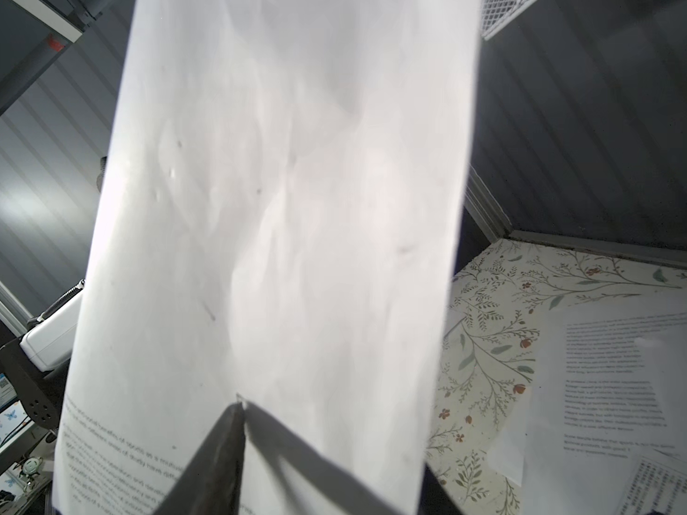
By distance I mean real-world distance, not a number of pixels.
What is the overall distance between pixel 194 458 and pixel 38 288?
91.3 centimetres

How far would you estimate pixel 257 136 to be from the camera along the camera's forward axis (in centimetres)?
7.7

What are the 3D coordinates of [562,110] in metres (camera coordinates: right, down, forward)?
(0.300, -0.193, 0.466)

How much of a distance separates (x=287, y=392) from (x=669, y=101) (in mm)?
483

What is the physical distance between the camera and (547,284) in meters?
0.552

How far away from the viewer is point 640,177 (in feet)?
1.466

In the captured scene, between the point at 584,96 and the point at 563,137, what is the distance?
0.254ft

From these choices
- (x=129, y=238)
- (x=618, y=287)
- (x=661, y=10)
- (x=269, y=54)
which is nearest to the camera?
(x=269, y=54)

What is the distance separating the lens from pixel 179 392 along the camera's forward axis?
94 mm

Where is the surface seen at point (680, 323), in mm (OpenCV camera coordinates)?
(353, 64, 382)

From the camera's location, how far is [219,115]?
3.20 inches

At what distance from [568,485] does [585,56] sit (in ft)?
1.411

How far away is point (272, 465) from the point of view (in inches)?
3.33

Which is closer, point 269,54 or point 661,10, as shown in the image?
point 269,54

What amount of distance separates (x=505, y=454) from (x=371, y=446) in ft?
1.299

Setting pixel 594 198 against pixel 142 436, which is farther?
pixel 594 198

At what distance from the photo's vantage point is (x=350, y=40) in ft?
0.205

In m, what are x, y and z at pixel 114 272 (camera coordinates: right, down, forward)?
(-0.079, 0.005, 0.099)

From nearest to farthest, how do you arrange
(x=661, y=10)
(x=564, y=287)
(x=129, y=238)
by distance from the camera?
(x=129, y=238) → (x=661, y=10) → (x=564, y=287)

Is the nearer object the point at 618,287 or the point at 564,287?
the point at 618,287

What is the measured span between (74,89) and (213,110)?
837 mm

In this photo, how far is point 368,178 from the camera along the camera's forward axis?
0.065 m

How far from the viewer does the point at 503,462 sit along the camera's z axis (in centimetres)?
38.4
